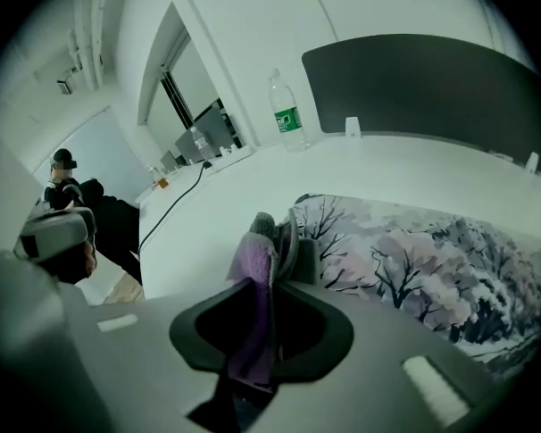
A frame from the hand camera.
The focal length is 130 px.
I wonder if pixel (x=273, y=181) is further away from the camera than the cloth at (x=259, y=258). Return a boolean.
true
Camera-to-pixel (x=185, y=272) range?
Close to 17.6 centimeters.
As seen in the photo, which lies farther from the camera: pixel (x=327, y=112) or pixel (x=270, y=292)?
Pixel (x=327, y=112) is the farther one.
For this image, is pixel (x=256, y=102) less than 83 centimeters away from the camera? Return a boolean.
true
If I drew a straight line from pixel (x=327, y=138) to the cloth at (x=259, y=258), how long would it be?
approx 42.5 centimeters
Work out how far pixel (x=348, y=233) is from the camera's viewpoint.
Somewhere near 13.7 centimeters.
